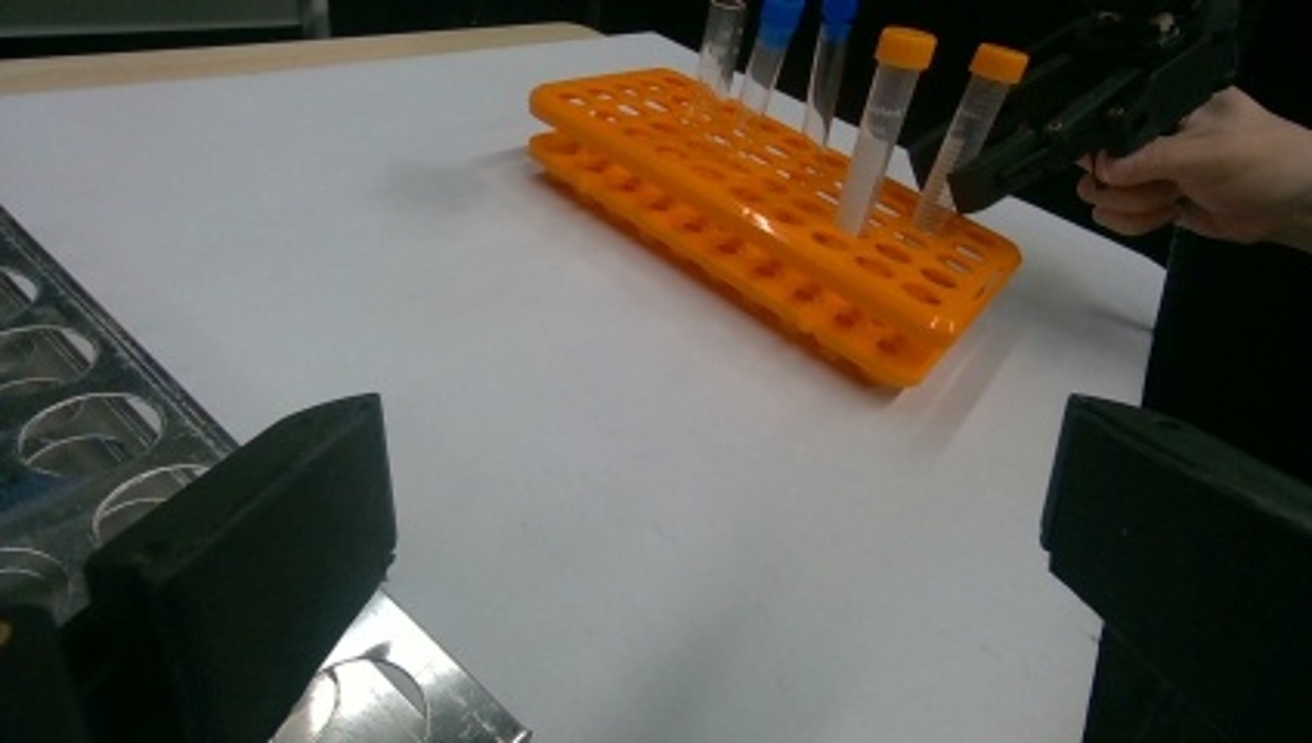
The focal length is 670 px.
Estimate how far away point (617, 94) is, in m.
0.37
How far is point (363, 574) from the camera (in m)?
0.08
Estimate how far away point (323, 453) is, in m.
0.07
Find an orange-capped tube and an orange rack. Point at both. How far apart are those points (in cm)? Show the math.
Orange-capped tube: pixel (1001, 63), depth ≈ 30.9 cm
Orange rack: pixel (707, 178), depth ≈ 32.4 cm
Offset in the image plane ≈ 14.4 cm
Depth offset = 32.4 - 30.9 = 1.5 cm
Total distance = √(offset in the image plane² + depth offset²) = √(14.4² + 1.5²) = 14.5 cm
